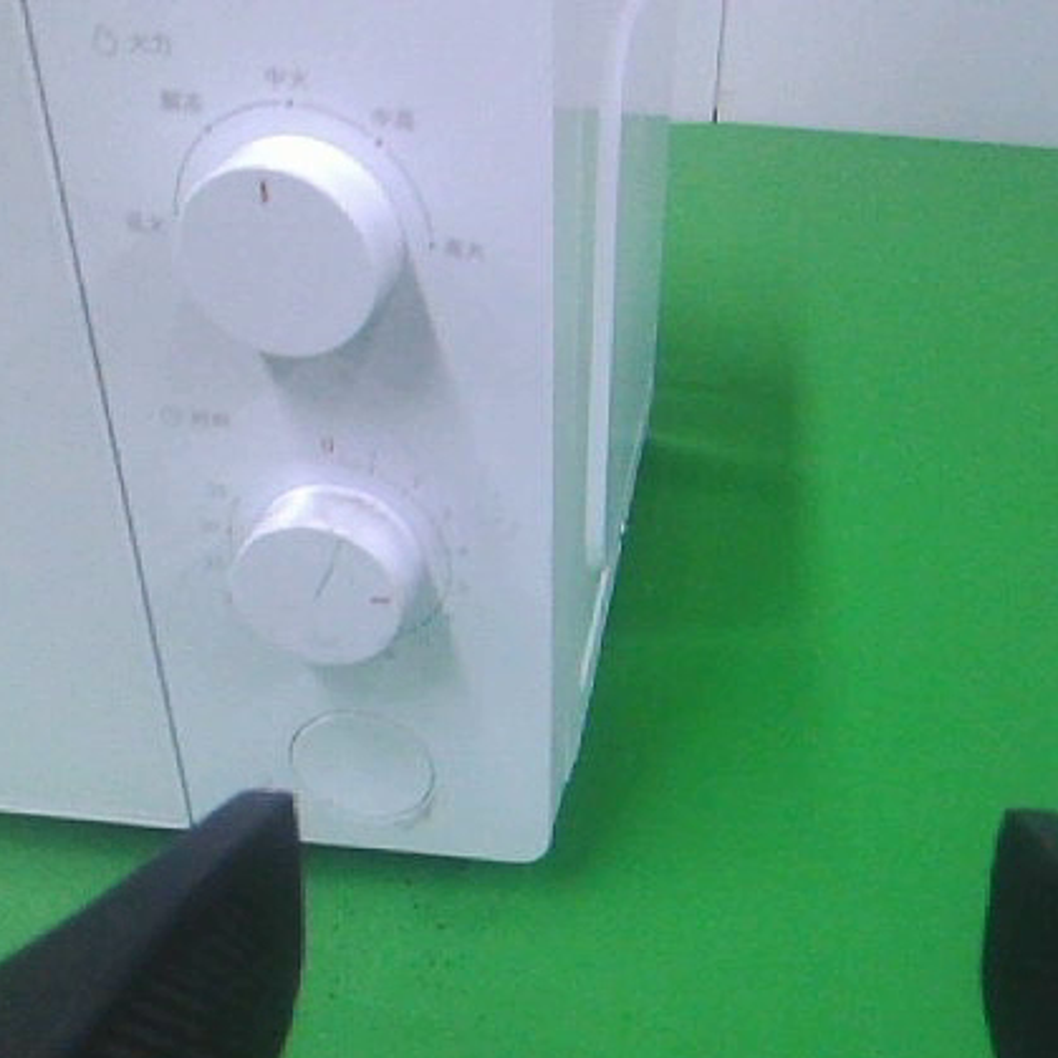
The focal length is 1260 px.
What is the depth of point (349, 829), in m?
0.326
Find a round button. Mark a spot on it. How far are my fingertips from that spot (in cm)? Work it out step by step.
Where the fingertips would meet: pixel (659, 888), depth ≈ 12.0 cm
Round button: pixel (289, 241), depth ≈ 22.6 cm
Ahead = object depth - fingertip depth = 22.6 - 12.0 = 10.6 cm
Right of the fingertips ≈ -6.6 cm
Down from the fingertips ≈ -8.8 cm
Distance = sqrt(ahead^2 + right^2 + down^2) = sqrt(10.6^2 + (-6.6)^2 + (-8.8)^2) = 15.3 cm
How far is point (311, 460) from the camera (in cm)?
26.7
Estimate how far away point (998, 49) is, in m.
0.935
